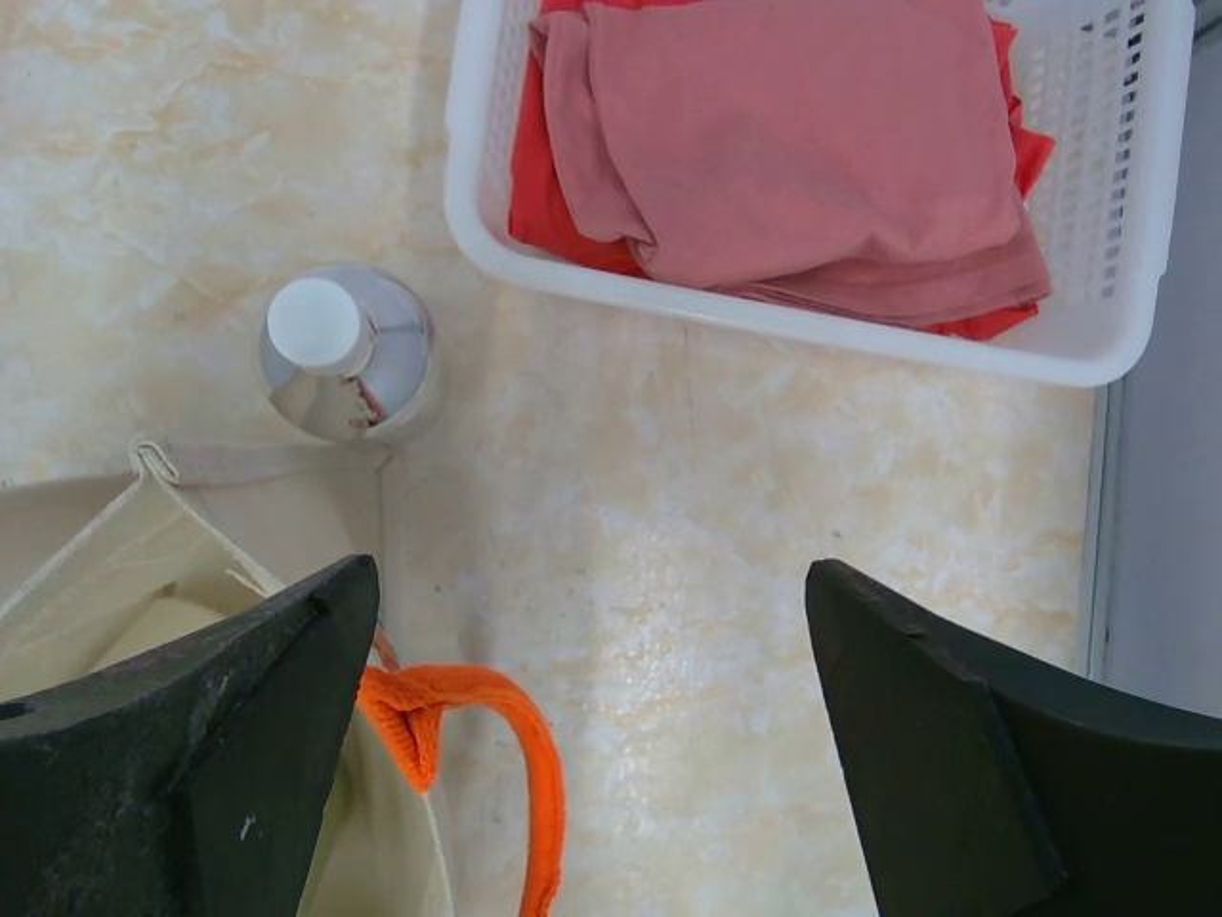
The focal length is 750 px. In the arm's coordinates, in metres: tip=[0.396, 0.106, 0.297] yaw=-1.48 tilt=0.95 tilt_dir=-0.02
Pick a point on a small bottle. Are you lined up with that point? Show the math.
Small bottle: pixel (346, 348)
Spot straight below the gripper: (525, 534)
Offset right in the image ~ -0.069 m
Offset up in the image ~ 0.066 m
Image right, in the arm's axes = (cos(yaw), sin(yaw)) = (cos(-1.48), sin(-1.48)) = (0.091, -0.996)
Image up, in the arm's axes = (-sin(yaw), cos(yaw)) = (0.996, 0.091)
Move = offset right * image right + offset up * image up = -0.069 * (0.091, -0.996) + 0.066 * (0.996, 0.091) = (0.059, 0.075) m
Target = tip + move = (0.396, 0.106) + (0.059, 0.075) = (0.455, 0.181) m
Length of the move = sqrt(0.059**2 + 0.075**2) = 0.095 m
Lined up (within 0.02 m)? 0.095 >= 0.02, so no
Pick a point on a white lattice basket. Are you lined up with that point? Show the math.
White lattice basket: pixel (1100, 65)
Spot straight below the gripper: (525, 534)
Offset right in the image ~ 0.302 m
Offset up in the image ~ 0.256 m
Image right, in the arm's axes = (cos(yaw), sin(yaw)) = (cos(-1.48), sin(-1.48)) = (0.091, -0.996)
Image up, in the arm's axes = (-sin(yaw), cos(yaw)) = (0.996, 0.091)
Move = offset right * image right + offset up * image up = 0.302 * (0.091, -0.996) + 0.256 * (0.996, 0.091) = (0.282, -0.277) m
Target = tip + move = (0.396, 0.106) + (0.282, -0.277) = (0.678, -0.171) m
Length of the move = sqrt(0.282**2 + (-0.277)**2) = 0.395 m
Lined up (within 0.02 m)? 0.395 >= 0.02, so no
